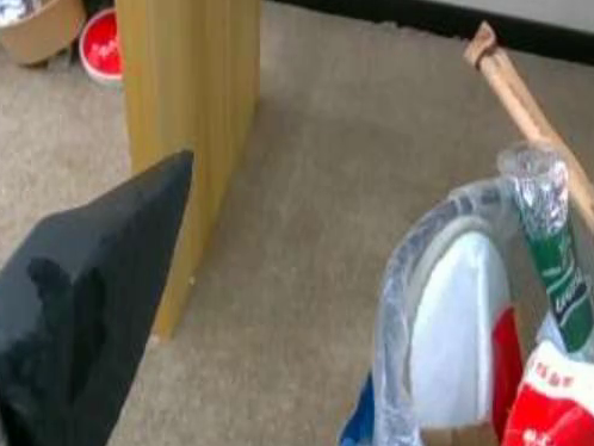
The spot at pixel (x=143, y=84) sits fifty-two centimetres from the camera.
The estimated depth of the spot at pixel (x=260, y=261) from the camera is seventy-two centimetres.
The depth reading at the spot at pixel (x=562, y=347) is thirty-two centimetres.
